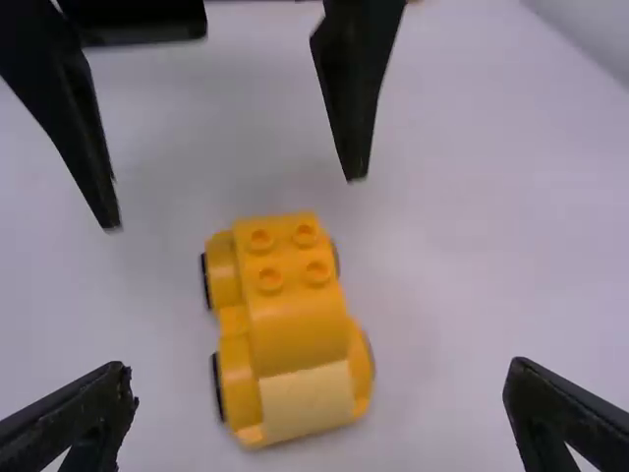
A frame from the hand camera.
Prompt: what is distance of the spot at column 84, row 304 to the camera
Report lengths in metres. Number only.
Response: 0.178

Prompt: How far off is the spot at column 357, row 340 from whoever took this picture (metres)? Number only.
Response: 0.148

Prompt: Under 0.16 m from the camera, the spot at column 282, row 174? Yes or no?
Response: No.

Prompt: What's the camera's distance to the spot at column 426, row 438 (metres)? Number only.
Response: 0.160

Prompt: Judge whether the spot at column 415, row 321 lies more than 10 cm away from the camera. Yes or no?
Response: Yes.

